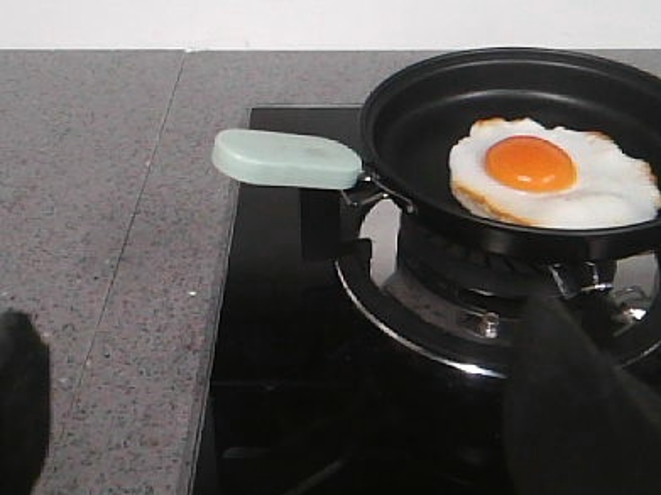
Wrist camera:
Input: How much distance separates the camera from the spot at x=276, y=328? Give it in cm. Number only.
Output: 41
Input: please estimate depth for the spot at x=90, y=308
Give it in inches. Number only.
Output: 17
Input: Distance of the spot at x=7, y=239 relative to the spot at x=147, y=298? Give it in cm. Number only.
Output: 10
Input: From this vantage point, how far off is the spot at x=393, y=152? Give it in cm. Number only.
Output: 41
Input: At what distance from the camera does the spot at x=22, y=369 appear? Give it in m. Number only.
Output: 0.10
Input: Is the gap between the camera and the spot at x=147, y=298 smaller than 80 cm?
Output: Yes
